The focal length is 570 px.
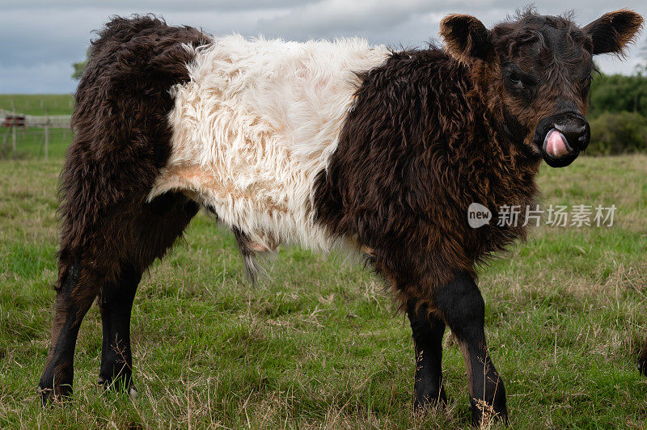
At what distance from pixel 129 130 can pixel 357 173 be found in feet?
4.95

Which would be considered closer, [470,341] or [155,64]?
[470,341]

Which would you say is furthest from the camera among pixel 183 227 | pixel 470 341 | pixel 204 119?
pixel 183 227

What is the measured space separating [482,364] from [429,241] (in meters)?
0.72

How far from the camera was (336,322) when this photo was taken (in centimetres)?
502

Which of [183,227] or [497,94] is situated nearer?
[497,94]

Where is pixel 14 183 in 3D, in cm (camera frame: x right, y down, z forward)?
(-558, -58, 1030)

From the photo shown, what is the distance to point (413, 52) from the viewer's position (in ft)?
11.9

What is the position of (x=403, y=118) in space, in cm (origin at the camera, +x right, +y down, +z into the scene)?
(46, -56, 330)

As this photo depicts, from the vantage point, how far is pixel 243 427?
303 centimetres

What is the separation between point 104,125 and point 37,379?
185 centimetres

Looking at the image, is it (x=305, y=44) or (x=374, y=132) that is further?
(x=305, y=44)

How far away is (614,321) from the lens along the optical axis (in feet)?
15.3

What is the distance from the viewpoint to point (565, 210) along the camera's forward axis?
26.9ft

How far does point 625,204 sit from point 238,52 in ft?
22.3

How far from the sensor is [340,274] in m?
5.87

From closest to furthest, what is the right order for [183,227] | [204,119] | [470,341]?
1. [470,341]
2. [204,119]
3. [183,227]

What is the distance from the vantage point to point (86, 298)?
12.5 ft

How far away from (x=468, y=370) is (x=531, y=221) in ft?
3.37

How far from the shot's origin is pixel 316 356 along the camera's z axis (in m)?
4.32

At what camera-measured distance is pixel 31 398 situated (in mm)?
3592

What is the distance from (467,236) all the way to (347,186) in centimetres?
76

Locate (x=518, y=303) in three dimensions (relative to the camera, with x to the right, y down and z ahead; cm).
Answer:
(174, 79, 508)
